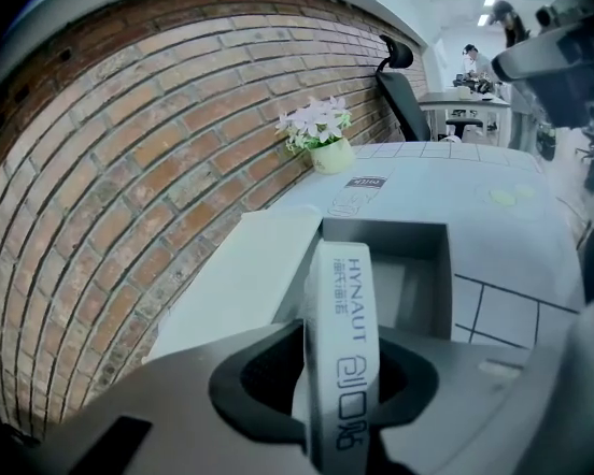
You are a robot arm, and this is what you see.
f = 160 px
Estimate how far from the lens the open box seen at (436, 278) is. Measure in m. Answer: Maybe 0.125 m.
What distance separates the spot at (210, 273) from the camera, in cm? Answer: Maybe 19.1 cm.
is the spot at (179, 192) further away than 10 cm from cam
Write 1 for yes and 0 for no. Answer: 1
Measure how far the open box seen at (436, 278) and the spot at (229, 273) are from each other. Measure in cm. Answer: It's about 21.8 cm.
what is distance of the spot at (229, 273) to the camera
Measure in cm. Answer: It's about 17.4 cm away.
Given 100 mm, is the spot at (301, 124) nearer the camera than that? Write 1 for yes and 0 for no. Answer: 0
